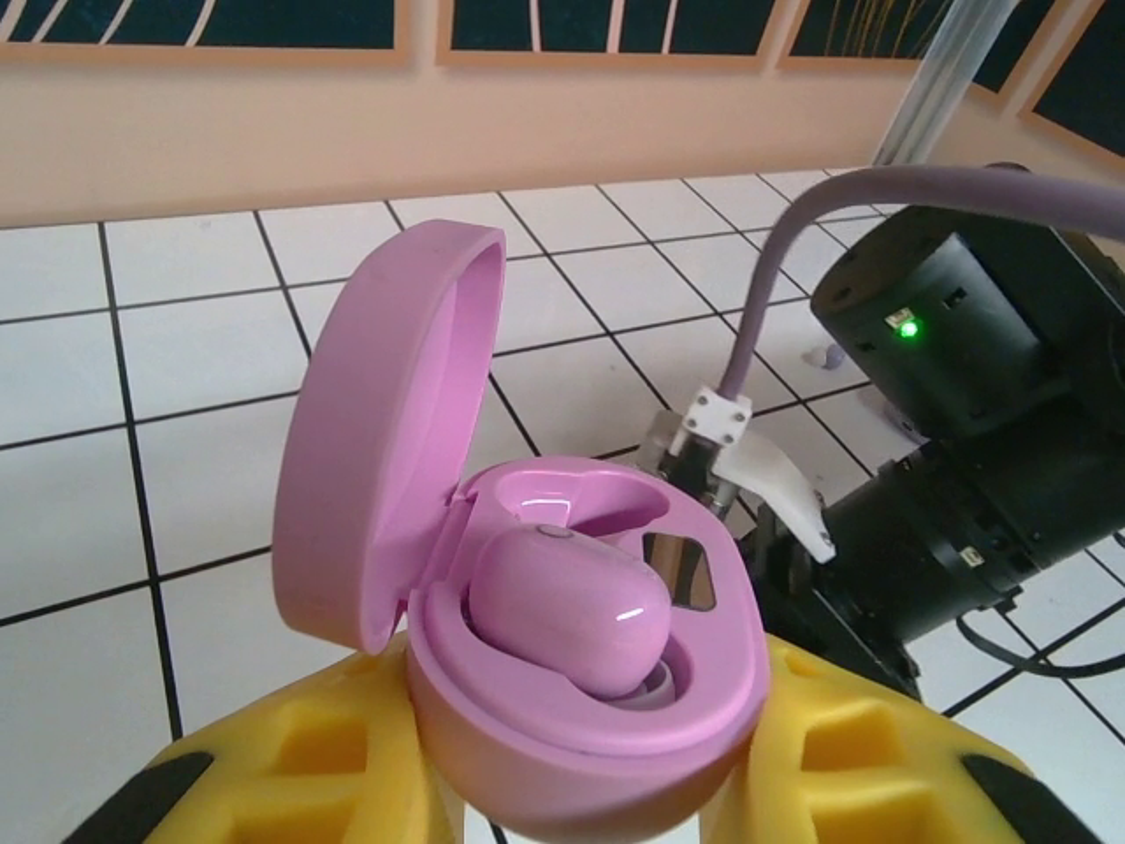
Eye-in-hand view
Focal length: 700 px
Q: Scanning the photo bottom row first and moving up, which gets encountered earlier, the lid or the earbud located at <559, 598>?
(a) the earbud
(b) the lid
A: a
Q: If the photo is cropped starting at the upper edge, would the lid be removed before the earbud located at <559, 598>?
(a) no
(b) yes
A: b
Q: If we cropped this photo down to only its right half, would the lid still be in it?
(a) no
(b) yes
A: a
